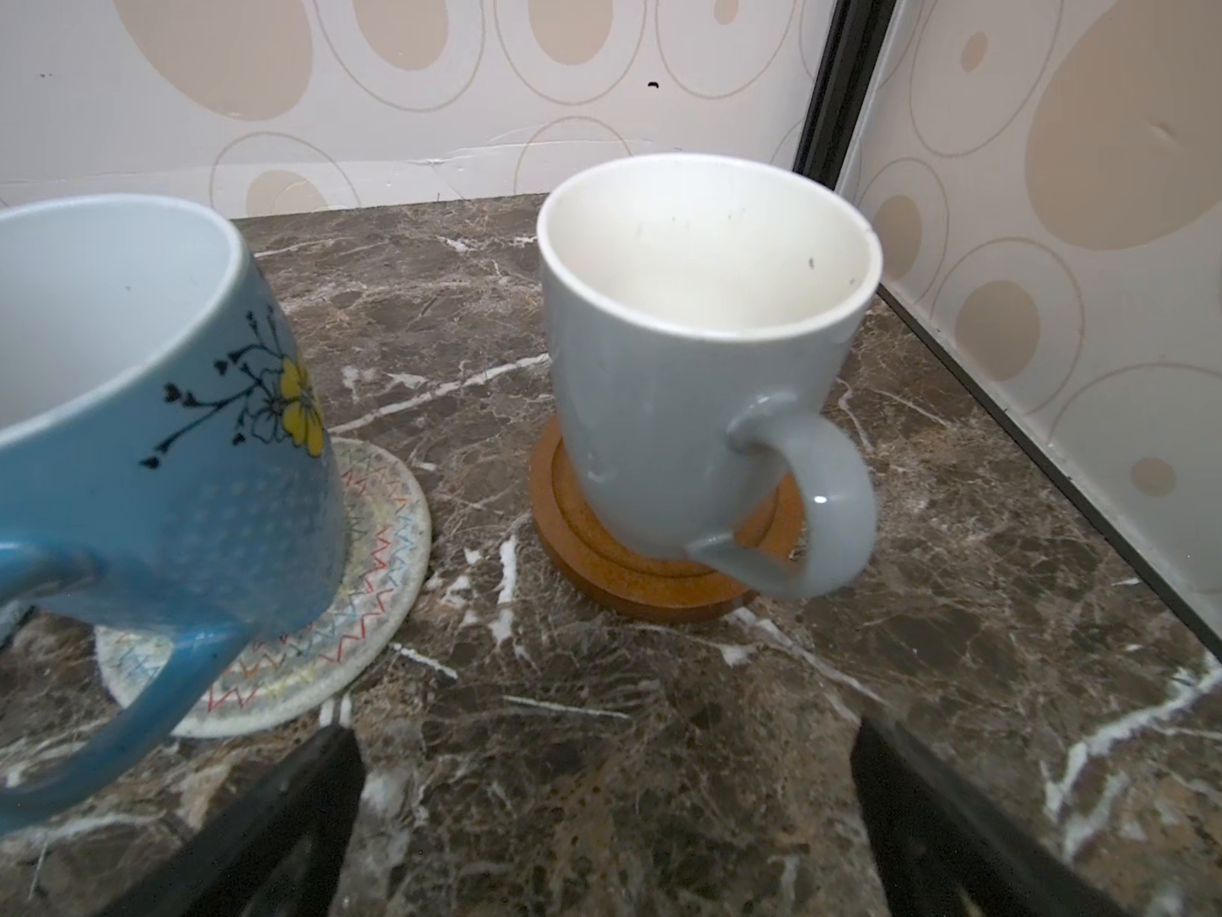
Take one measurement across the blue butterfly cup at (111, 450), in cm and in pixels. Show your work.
Real span ≈ 12.1 cm
Opposite edges: (111, 196), (111, 780)
Span in the image = 780 − 196 = 584 px
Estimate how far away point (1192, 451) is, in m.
0.233
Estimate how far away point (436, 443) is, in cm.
22.6
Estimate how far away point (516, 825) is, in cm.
14.0
